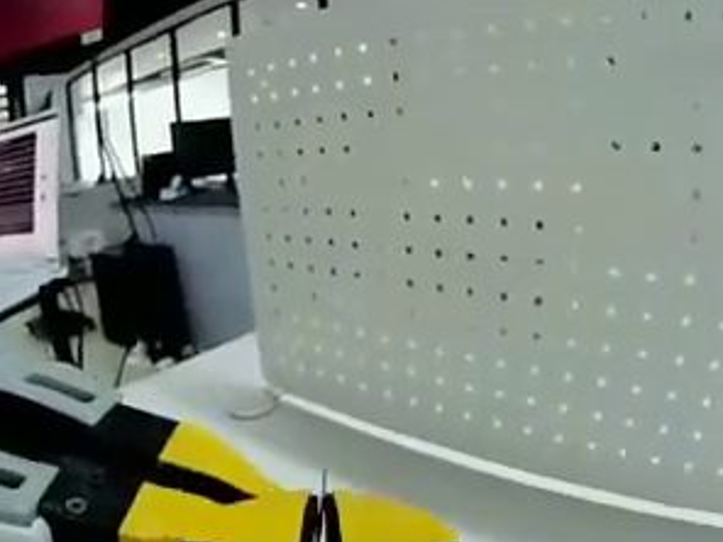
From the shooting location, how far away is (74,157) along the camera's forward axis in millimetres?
5368

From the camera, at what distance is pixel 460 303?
375 mm

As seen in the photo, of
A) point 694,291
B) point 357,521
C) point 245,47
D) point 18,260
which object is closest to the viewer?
point 357,521

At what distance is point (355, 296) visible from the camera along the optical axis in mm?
438

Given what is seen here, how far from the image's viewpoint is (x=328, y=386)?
0.488 m

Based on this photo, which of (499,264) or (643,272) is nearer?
(643,272)

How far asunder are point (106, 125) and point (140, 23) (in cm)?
132.3

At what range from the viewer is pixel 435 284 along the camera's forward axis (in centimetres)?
38.4

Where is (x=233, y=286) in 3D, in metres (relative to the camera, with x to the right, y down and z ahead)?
(-0.581, 0.074, 2.301)

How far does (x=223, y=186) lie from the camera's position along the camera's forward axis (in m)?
2.655

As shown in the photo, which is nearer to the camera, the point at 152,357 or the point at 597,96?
the point at 597,96

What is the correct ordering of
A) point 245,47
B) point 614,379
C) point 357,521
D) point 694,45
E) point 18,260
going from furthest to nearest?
point 18,260, point 245,47, point 614,379, point 694,45, point 357,521

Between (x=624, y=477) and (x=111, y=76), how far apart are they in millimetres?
6390

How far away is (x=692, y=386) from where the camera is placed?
0.280 meters

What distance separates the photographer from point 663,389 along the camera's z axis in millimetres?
293

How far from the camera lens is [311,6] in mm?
3819

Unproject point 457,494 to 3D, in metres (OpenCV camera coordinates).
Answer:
(0.077, 0.174, 0.373)

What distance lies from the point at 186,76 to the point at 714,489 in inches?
215.45

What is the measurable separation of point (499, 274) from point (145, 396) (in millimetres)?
421

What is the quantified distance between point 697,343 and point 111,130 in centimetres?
627.6

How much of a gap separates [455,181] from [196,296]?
231.2 centimetres

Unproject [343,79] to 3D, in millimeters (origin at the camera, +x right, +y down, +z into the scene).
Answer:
(-13, -150, 385)
